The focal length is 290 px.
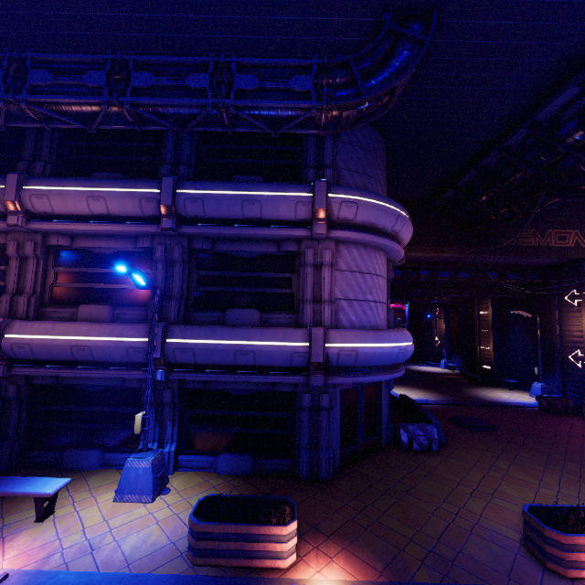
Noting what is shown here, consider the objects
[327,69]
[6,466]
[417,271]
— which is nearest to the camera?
[327,69]

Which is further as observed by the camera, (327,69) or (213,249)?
(213,249)

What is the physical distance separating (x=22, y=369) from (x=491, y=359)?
31.8 meters

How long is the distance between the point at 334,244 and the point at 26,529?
10.8 meters

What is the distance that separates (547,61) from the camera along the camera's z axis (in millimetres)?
8586

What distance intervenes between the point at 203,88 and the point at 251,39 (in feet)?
8.50

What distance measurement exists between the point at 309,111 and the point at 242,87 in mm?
1700

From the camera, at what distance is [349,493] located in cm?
847

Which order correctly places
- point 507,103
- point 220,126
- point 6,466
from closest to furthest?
point 220,126 < point 6,466 < point 507,103

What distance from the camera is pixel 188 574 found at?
18.5ft

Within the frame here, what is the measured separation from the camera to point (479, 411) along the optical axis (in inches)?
667

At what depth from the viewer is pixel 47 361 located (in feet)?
30.2

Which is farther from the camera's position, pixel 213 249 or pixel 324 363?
pixel 213 249

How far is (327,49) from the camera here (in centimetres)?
841

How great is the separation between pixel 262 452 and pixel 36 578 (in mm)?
5684

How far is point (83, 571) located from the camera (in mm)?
5602

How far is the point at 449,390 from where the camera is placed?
22.3 m

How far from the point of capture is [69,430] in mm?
9805

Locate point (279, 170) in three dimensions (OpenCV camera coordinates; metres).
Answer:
(-0.48, -4.46, 10.70)

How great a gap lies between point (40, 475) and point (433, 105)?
58.2 feet

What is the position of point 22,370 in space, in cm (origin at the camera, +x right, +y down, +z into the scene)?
(-838, 242, 907)

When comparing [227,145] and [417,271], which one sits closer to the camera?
[227,145]

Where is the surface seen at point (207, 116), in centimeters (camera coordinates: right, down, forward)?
(-221, -455, 756)
